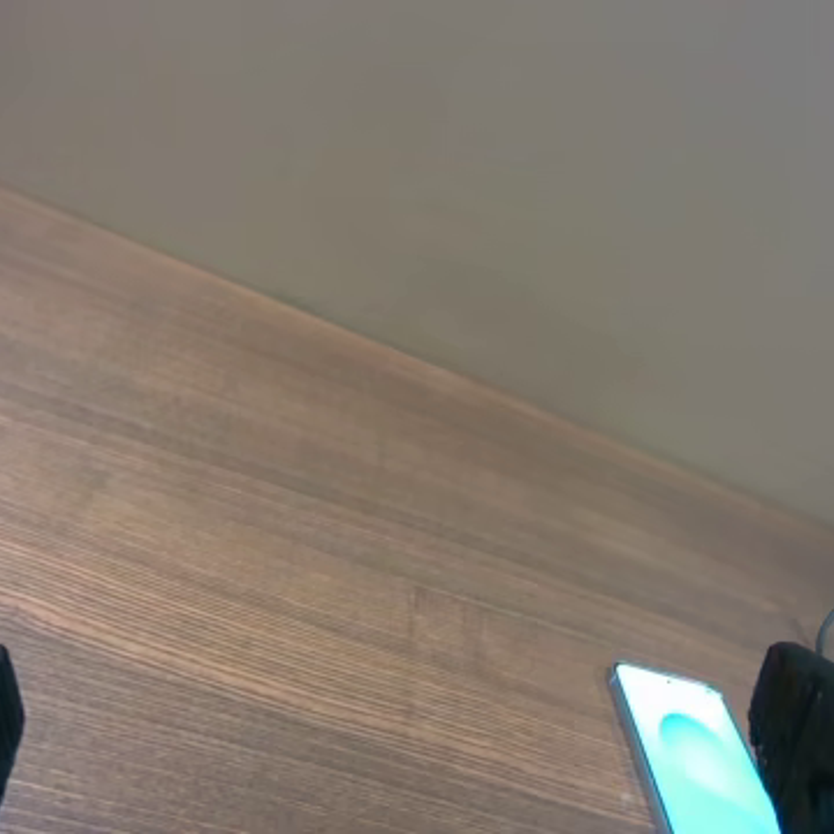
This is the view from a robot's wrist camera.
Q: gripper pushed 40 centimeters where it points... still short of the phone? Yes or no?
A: no
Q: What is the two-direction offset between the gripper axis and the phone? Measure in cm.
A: 14.8 centimeters to the right; 23.7 centimeters down
